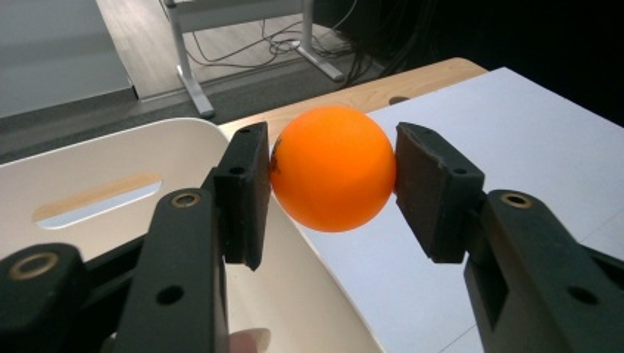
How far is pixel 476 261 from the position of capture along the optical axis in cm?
8.1

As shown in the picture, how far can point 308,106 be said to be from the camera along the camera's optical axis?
541 mm

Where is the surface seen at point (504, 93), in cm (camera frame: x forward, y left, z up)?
(56.7, -34.7, 14.8)

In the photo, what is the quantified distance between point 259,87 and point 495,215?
183.7 centimetres

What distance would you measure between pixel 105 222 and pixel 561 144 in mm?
584

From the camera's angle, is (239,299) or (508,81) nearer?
(239,299)

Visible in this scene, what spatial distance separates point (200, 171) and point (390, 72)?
1.68 m

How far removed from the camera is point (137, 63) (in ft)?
6.26

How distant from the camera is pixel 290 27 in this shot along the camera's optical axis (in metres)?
2.42

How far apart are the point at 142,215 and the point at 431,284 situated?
0.873ft

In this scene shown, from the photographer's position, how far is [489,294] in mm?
73

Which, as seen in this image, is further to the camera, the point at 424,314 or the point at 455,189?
the point at 424,314

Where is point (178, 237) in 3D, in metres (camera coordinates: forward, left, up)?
(0.064, 0.027, -0.012)

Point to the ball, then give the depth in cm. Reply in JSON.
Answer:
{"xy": [333, 168], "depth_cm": 10.4}

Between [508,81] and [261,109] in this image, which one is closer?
[508,81]

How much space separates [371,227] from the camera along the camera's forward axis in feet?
1.14

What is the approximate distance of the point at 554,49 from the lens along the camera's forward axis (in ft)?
3.77

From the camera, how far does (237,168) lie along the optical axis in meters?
0.09
